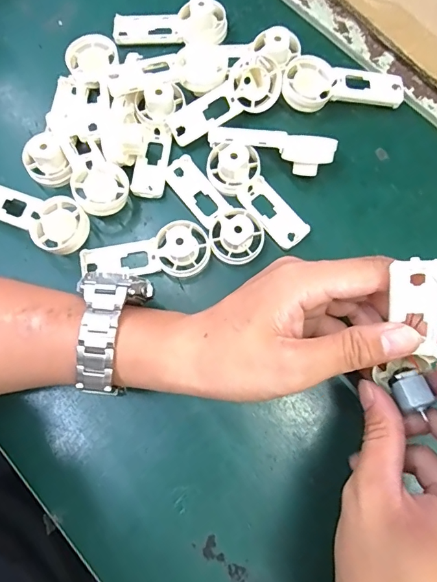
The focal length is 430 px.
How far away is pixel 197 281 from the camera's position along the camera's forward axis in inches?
12.60

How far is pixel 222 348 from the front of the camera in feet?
0.76

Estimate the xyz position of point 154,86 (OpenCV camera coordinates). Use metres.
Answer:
(-0.047, -0.152, 0.318)

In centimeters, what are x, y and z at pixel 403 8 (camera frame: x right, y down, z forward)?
(15.3, -23.3, 35.4)

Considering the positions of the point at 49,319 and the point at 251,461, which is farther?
the point at 251,461

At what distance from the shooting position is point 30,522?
351 mm

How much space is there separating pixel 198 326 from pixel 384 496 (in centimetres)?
12.6

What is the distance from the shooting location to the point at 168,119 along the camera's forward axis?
1.061ft

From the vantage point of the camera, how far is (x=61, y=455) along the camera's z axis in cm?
28.6

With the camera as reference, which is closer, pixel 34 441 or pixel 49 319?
pixel 49 319

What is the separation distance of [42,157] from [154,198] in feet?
0.28

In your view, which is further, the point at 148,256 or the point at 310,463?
the point at 148,256

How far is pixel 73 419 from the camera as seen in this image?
29.4 centimetres

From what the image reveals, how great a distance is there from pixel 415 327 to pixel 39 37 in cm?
37.7

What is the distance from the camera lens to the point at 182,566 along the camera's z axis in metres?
0.27

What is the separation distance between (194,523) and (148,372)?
0.11 meters

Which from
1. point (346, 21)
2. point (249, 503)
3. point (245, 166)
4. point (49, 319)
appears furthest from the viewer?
point (346, 21)

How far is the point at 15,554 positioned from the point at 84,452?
4.63 inches

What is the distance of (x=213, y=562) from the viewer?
10.63 inches

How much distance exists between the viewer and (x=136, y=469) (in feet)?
0.93

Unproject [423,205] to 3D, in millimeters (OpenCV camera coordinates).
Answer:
(155, -64, 323)

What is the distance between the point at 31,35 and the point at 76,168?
154mm

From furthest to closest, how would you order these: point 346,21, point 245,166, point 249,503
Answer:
point 346,21, point 245,166, point 249,503
